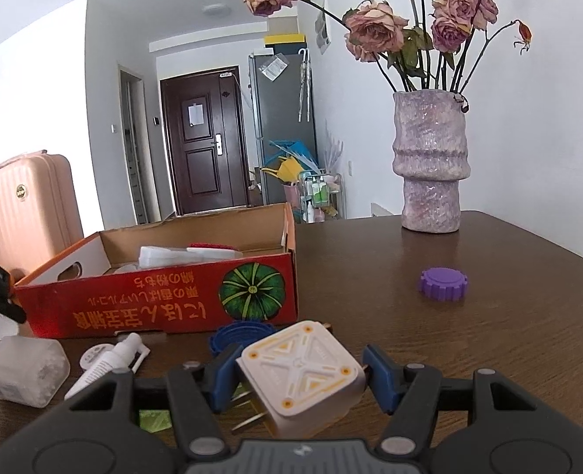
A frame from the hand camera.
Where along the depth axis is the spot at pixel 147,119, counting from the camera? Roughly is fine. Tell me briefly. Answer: Estimated at 376 centimeters.
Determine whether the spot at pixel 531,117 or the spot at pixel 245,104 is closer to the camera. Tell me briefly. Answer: the spot at pixel 531,117
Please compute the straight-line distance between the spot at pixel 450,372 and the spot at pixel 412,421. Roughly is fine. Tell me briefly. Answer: That's roughly 18 centimeters.
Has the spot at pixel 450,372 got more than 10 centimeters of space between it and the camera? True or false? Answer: true
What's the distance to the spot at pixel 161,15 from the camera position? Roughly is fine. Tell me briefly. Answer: Roughly 296 centimeters.
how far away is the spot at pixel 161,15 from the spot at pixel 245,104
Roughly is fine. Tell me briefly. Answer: Best guess: 186 centimeters.
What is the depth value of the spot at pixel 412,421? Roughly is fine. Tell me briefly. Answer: It's about 6 centimeters away.
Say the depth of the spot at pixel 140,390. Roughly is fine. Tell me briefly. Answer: Its depth is about 8 centimeters.
